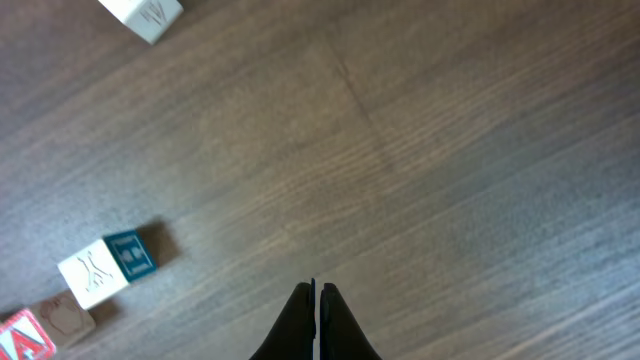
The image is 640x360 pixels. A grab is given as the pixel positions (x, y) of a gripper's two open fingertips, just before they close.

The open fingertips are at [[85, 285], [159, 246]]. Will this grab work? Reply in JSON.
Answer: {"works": true}

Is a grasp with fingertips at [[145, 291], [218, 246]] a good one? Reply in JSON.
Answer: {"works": false, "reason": "finger_hits_object"}

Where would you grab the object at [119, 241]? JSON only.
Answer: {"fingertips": [[95, 224], [129, 309]]}

